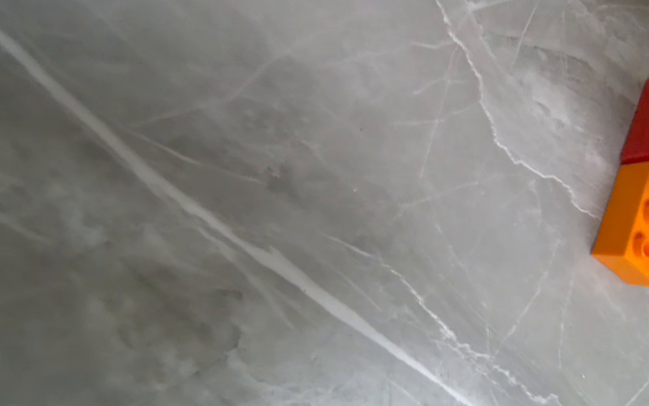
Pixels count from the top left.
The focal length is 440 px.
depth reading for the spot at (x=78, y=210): 13.4 cm
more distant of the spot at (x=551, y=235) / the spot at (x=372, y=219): the spot at (x=551, y=235)
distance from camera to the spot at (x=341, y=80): 15.6 cm
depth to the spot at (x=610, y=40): 19.9 cm
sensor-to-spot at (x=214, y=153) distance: 14.4 cm
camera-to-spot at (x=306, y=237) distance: 15.0 cm
